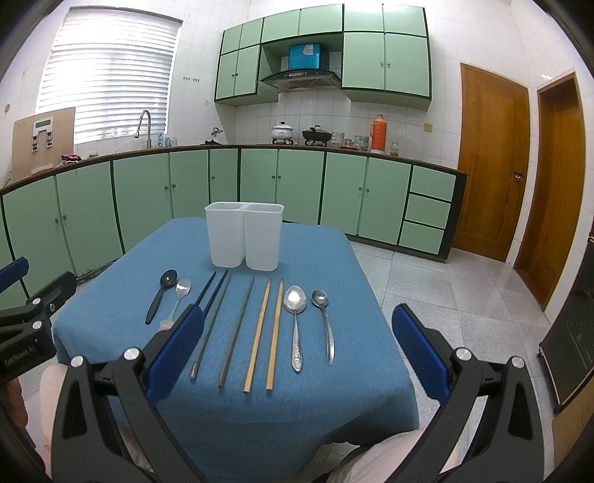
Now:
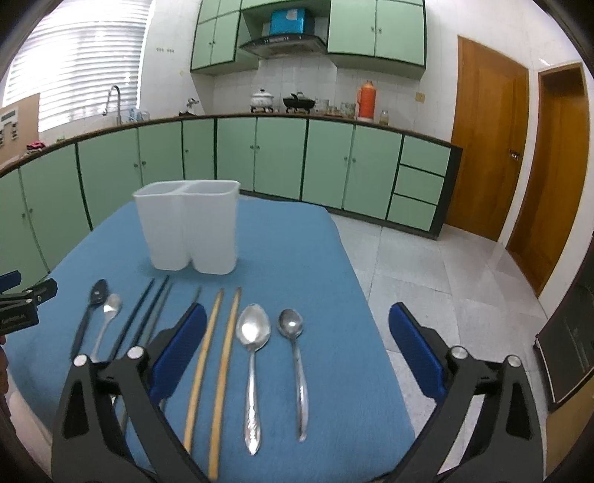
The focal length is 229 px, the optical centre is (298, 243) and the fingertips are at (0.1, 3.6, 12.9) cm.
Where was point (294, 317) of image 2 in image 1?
[322, 294]
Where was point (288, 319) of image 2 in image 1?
[318, 295]
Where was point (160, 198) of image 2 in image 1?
[227, 213]
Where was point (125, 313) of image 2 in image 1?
[195, 292]
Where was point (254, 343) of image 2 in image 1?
[296, 309]
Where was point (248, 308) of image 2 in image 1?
[292, 287]
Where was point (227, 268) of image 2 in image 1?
[273, 266]
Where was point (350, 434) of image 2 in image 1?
[362, 363]
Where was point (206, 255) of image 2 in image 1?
[258, 256]
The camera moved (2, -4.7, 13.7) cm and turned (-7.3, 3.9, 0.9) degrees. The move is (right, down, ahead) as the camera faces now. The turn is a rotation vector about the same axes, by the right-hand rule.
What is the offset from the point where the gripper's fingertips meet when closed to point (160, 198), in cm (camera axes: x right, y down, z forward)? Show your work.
Match in image 1: (227, 213)
Lens distortion: too large to triangulate
Depth: about 24.9 cm
Right of the camera: about -17.5 cm
Down from the camera: about -5.7 cm
Offset = (right, down, depth) - fingertips = (-17.5, -5.7, 24.9) - (0.1, 3.6, 12.9) = (-17.6, -9.3, 12.0) cm
Would closing now pinch that exact spot? no
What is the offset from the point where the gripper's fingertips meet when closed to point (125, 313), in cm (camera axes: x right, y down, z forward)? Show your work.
Match in image 1: (195, 292)
Lens distortion: too large to triangulate
Depth: about 22.0 cm
Right of the camera: about -22.1 cm
Down from the camera: about 8.9 cm
Offset = (right, down, depth) - fingertips = (-22.1, 8.9, 22.0) - (0.1, 3.6, 12.9) = (-22.2, 5.3, 9.1) cm
Would closing now pinch that exact spot? no
